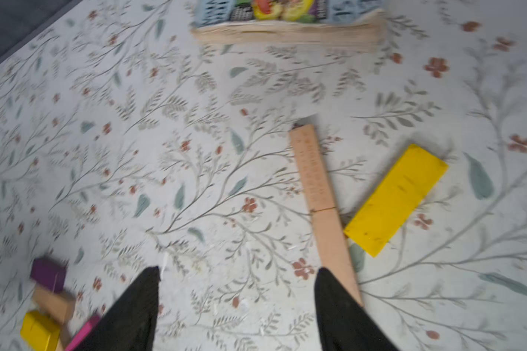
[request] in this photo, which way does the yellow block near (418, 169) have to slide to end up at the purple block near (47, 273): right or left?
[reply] left
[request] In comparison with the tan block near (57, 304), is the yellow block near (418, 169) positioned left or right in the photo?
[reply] right
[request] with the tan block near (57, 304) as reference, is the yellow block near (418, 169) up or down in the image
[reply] up
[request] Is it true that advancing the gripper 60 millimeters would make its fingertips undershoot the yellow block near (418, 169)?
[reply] Yep
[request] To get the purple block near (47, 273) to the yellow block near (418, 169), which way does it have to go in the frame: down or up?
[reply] up
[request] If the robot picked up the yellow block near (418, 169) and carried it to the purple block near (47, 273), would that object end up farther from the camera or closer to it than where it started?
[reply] farther
